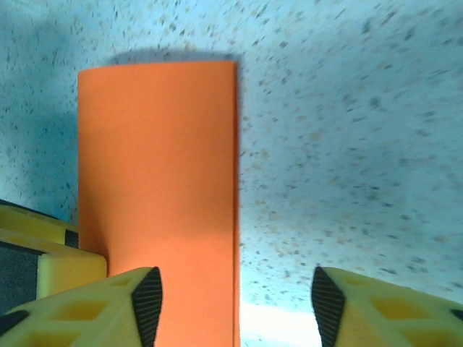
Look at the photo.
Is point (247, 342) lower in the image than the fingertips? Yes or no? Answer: yes
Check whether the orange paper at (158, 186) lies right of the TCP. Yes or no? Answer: no
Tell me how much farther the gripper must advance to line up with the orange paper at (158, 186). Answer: roughly 59 millimetres
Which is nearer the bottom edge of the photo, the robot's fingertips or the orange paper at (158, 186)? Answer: the robot's fingertips
